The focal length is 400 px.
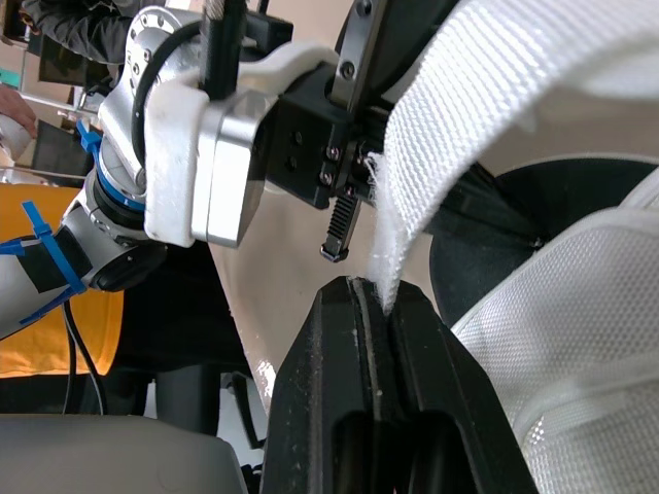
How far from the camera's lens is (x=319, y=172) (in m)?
0.146

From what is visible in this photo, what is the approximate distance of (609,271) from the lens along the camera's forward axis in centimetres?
10.2

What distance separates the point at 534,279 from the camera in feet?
0.396

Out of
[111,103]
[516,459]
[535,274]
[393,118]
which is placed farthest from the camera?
[111,103]

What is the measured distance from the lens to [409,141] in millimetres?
73

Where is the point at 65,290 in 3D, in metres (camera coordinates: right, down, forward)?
(-0.190, 0.028, 0.288)

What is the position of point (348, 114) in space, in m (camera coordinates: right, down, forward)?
(0.006, -0.048, 0.140)

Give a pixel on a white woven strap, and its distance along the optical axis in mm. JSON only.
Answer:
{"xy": [463, 134], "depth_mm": 65}

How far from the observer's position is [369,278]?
0.280ft

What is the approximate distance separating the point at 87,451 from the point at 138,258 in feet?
0.427

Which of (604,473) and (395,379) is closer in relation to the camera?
(395,379)

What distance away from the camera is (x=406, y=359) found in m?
0.063

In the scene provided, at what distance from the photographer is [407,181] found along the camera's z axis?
7.3 centimetres

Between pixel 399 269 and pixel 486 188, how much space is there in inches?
3.01

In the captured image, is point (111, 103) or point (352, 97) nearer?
point (352, 97)

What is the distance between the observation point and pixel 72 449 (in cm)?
25.2

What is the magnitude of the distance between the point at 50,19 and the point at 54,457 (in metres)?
1.389

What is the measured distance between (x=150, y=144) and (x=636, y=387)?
0.415 feet
